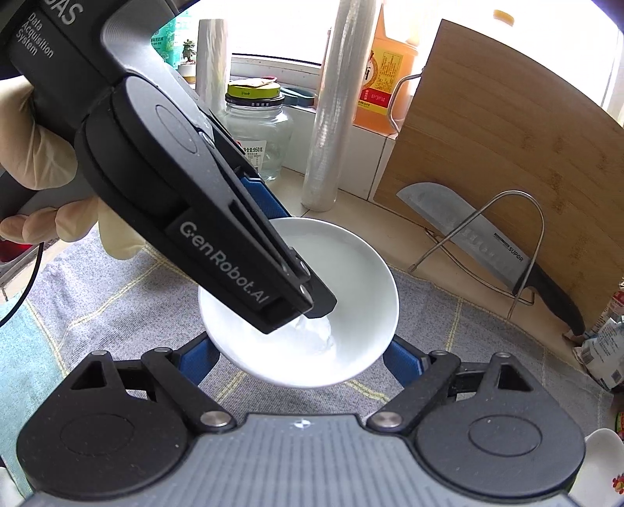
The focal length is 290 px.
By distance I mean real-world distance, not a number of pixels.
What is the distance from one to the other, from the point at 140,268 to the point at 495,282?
0.425 meters

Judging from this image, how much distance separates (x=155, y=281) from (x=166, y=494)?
26.8 centimetres

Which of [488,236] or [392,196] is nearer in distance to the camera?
[488,236]

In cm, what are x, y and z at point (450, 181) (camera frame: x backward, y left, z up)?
(-27.9, -16.2, 9.4)

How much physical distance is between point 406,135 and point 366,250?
0.647ft

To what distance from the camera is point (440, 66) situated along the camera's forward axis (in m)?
0.238

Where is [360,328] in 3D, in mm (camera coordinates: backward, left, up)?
(-156, -32, -34)

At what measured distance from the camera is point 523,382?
62mm

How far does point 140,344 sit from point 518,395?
25.8cm

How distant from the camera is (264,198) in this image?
16.9cm

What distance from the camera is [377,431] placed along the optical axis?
5.2 cm

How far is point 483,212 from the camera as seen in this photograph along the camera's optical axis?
0.267 meters

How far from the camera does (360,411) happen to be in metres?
0.208

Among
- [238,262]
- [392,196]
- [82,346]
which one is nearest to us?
[238,262]

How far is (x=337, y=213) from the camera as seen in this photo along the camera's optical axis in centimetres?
39.8

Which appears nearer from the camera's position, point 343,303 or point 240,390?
point 343,303

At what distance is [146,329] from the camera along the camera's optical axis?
23.0 cm

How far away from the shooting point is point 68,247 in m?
0.274

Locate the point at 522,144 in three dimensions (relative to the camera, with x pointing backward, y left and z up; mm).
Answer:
(-225, -239, 133)

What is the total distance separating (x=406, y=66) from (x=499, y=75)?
0.130 metres

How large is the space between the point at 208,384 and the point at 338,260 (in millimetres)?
138

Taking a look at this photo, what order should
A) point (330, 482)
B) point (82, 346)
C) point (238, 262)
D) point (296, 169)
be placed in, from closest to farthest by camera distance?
point (330, 482)
point (238, 262)
point (82, 346)
point (296, 169)

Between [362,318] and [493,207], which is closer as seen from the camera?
[362,318]
